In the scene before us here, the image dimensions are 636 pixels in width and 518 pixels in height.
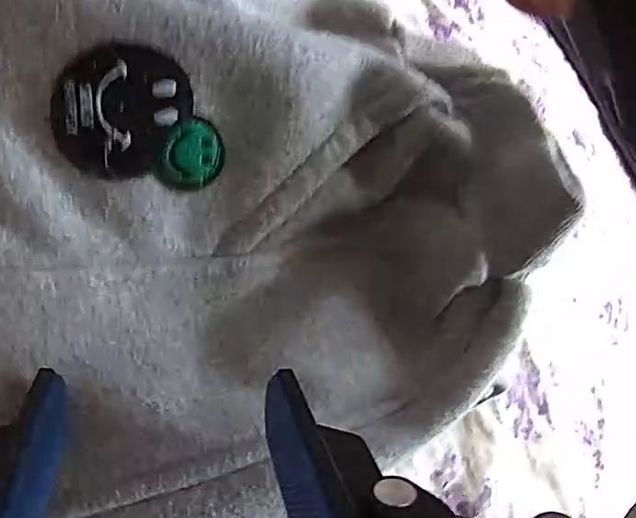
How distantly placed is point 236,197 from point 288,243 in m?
0.024

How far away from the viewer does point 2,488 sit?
0.070 m

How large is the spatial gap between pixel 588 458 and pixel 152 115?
32.1cm

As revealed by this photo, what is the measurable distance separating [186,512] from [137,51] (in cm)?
11.3

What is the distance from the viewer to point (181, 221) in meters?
0.142

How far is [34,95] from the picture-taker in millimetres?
121

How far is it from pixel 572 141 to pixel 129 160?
1.459 ft

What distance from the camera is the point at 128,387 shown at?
12.3 centimetres

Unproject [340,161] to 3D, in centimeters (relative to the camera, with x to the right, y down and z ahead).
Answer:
(0.7, -2.8, 16.5)

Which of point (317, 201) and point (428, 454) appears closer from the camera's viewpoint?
point (317, 201)

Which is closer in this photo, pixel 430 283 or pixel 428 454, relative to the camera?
pixel 430 283

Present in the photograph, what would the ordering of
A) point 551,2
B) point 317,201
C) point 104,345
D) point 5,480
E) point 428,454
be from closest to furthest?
point 5,480 < point 551,2 < point 104,345 < point 317,201 < point 428,454

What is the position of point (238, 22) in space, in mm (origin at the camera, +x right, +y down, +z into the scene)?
(-19, -64, 143)

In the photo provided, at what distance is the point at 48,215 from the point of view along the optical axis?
4.76 inches

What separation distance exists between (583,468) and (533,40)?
39.9 cm

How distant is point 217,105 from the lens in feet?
0.465

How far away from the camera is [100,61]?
0.125 metres

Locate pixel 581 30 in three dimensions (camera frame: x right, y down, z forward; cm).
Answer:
(5.4, -4.2, 9.5)

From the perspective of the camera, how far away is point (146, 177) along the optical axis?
0.443 feet

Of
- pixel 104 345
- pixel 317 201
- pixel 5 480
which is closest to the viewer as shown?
pixel 5 480

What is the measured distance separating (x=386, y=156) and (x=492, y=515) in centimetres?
18.1

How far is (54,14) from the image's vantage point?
4.72 inches

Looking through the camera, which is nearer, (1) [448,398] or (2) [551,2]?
(2) [551,2]
